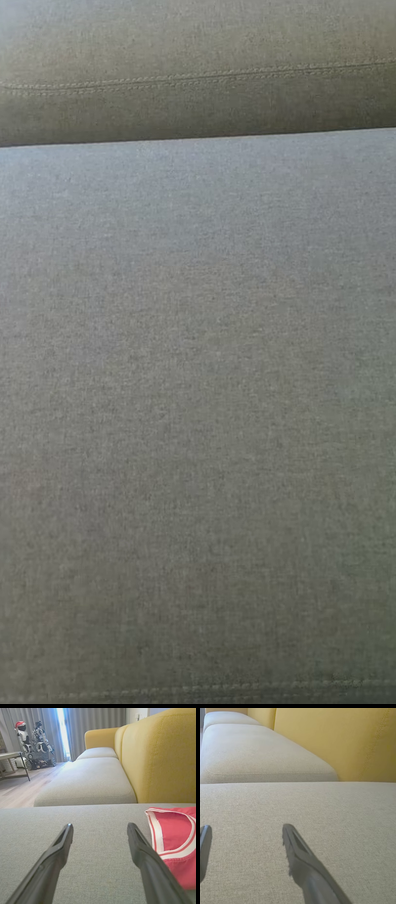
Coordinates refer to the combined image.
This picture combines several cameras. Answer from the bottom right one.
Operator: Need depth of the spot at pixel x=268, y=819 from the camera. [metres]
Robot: approximately 0.324 m
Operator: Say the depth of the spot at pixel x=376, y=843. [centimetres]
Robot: approximately 33.0 cm
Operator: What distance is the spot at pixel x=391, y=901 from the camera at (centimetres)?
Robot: approximately 24.7 cm
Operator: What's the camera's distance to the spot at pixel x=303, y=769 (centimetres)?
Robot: approximately 73.9 cm
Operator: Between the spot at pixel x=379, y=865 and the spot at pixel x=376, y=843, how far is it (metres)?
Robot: approximately 0.049 m
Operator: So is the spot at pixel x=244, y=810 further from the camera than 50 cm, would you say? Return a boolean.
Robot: false
